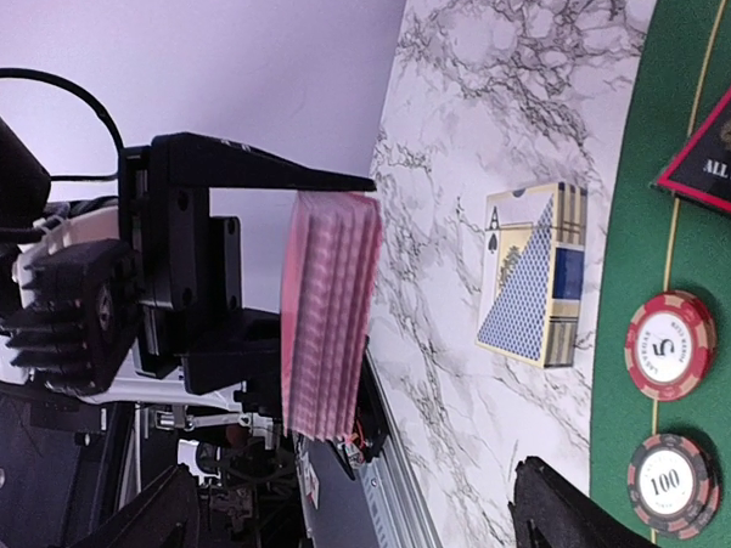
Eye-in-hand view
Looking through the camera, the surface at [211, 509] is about 111.9 in away.
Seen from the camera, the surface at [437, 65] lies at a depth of 14.2 in.
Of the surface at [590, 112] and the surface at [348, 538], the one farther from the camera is the surface at [348, 538].
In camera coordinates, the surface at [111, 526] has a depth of 2.3 in.
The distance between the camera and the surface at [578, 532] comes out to 2.4 in.
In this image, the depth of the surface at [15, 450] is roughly 109.7 in.
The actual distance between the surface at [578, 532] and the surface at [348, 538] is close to 21.7 in.
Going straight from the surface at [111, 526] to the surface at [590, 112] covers 9.6 in.
